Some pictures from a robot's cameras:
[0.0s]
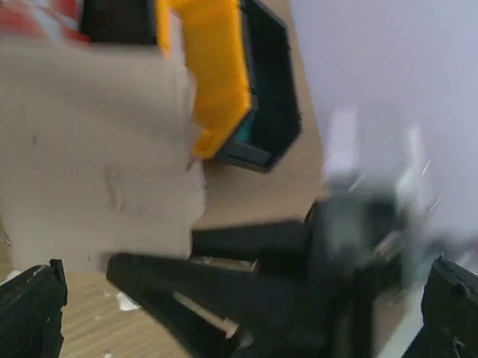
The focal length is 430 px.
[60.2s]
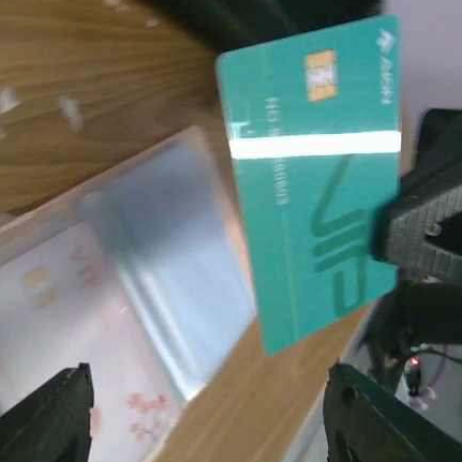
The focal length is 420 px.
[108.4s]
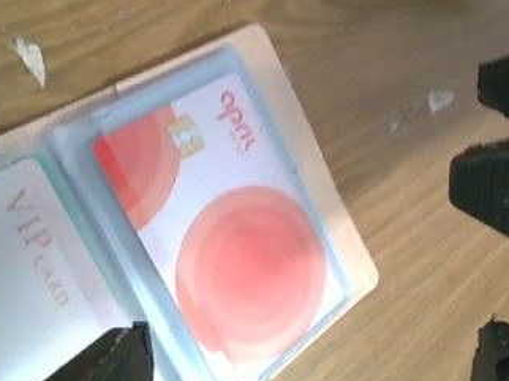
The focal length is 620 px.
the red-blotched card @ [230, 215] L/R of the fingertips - left
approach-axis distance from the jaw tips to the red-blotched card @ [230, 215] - 9.2cm
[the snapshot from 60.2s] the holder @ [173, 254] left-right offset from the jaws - left 1.4cm
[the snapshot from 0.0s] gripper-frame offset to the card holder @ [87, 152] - left 5.2cm, up 0.4cm and forward 5.8cm
